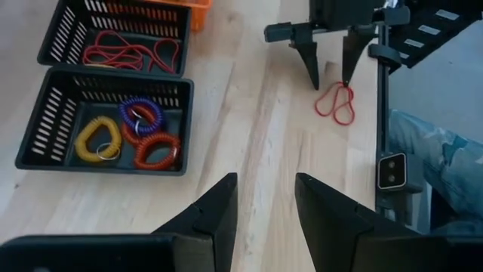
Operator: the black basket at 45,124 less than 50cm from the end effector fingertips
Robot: yes
